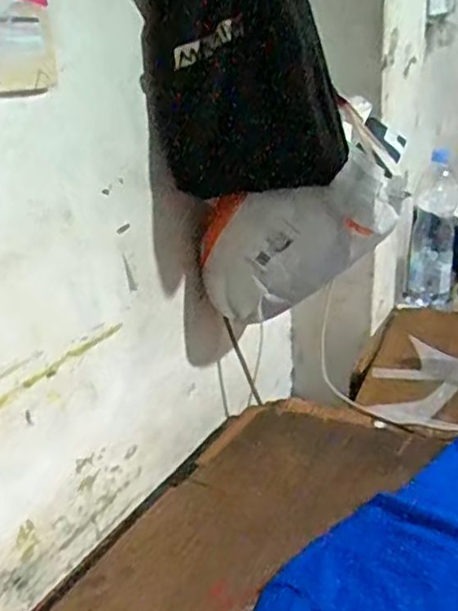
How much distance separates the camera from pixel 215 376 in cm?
113.0

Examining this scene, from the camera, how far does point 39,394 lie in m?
0.76

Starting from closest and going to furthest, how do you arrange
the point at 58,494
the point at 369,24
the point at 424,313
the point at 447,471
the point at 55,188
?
the point at 55,188
the point at 58,494
the point at 447,471
the point at 369,24
the point at 424,313

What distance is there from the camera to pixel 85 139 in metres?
0.75

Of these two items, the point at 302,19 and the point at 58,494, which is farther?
the point at 58,494

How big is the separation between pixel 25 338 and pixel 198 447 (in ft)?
1.70

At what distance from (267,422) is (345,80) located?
2.110 ft

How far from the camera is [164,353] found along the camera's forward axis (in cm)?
97.9

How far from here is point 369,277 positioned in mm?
1281

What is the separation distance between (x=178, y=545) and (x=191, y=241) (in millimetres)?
420

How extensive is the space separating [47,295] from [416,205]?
95.4 centimetres

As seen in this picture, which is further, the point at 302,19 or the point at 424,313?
the point at 424,313

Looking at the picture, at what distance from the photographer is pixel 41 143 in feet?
2.26

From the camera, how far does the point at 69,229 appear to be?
0.75 m

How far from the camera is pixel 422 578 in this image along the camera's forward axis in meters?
0.77

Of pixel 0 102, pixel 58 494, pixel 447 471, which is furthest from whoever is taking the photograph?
pixel 447 471

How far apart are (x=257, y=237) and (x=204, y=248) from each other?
9.7 centimetres

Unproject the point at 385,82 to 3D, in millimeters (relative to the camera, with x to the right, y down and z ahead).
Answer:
(285, -404, 1184)

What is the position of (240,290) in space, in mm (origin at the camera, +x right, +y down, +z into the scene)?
(17, -22, 975)

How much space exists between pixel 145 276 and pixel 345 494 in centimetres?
40.3

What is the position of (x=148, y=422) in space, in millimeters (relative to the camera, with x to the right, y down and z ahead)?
(-119, 172, 979)

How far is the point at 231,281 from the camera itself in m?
0.97

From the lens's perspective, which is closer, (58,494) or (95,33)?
(95,33)
